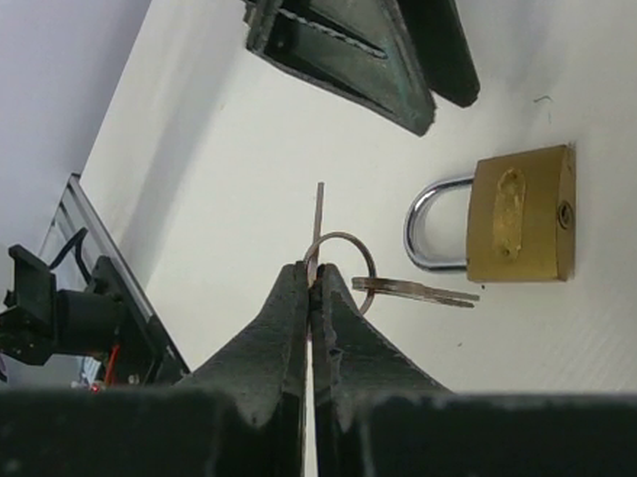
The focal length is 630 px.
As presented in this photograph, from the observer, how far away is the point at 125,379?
23.53 inches

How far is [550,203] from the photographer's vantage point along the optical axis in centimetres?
29.5

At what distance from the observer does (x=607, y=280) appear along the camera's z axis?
0.285 meters

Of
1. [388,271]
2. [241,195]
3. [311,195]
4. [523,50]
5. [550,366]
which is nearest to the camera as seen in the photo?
[550,366]

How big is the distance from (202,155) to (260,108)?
3.62 inches

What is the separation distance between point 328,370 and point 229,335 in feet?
1.391

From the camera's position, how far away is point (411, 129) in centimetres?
26.4

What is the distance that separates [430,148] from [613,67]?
0.113m

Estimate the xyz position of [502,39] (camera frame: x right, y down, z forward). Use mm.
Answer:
(106, -114, 354)

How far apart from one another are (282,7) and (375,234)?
182mm

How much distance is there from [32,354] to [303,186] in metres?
0.297

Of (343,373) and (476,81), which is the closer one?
(343,373)

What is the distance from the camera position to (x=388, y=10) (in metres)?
0.243

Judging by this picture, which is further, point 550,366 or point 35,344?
point 35,344

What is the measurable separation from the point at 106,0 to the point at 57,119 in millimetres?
169

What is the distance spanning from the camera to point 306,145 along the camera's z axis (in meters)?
0.473

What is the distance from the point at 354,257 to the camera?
0.412 m

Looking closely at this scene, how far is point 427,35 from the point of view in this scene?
310 millimetres

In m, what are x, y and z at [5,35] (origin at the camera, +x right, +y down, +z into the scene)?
(-0.378, -0.246, 0.741)

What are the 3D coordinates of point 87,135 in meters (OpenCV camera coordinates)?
(-0.316, -0.142, 0.853)

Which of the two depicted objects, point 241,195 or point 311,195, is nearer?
point 311,195

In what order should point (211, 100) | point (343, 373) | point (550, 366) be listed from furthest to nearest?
point (211, 100)
point (550, 366)
point (343, 373)

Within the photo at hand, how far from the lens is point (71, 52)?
31.18 inches
